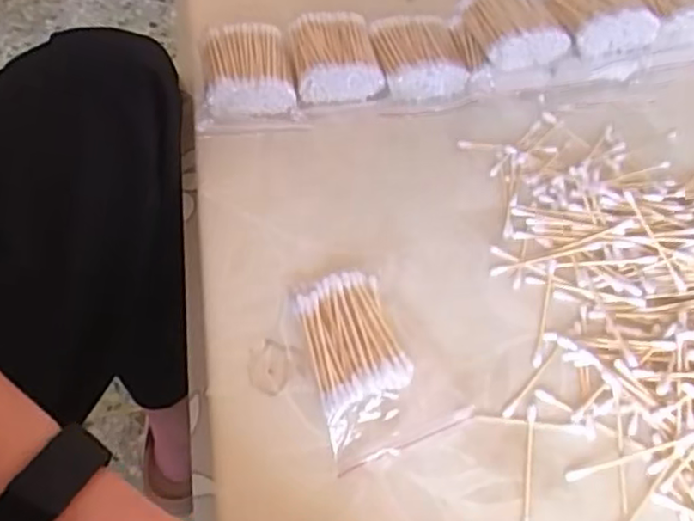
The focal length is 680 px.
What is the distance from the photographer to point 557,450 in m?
0.356

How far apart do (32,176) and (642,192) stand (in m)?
0.383

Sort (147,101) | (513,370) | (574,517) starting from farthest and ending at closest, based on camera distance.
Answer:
(147,101), (513,370), (574,517)

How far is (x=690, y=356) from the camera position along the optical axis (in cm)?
37.0

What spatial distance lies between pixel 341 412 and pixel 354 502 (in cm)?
4.3

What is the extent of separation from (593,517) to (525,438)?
1.83 inches

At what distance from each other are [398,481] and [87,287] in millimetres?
221

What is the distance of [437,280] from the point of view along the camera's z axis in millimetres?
410

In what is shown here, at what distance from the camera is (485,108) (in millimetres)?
486

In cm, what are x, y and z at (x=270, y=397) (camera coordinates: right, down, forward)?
(-4.0, 7.2, 36.5)

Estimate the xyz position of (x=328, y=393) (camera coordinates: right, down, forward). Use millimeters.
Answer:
(-10, 67, 353)

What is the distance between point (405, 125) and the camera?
1.574ft

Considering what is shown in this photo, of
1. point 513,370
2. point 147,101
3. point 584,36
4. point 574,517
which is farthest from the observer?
point 584,36

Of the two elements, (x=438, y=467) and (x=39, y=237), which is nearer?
(x=438, y=467)

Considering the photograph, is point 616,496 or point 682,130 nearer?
point 616,496

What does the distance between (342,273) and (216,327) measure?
77 millimetres

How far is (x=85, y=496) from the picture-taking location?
25.8cm

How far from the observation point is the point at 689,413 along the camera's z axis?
0.359 m

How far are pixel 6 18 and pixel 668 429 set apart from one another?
1195 mm

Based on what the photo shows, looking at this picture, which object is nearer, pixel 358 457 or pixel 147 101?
pixel 358 457

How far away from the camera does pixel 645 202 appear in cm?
43.4

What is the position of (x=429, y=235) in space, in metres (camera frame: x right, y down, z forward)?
(0.051, -0.016, 0.425)

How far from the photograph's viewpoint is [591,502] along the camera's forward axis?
0.344 meters
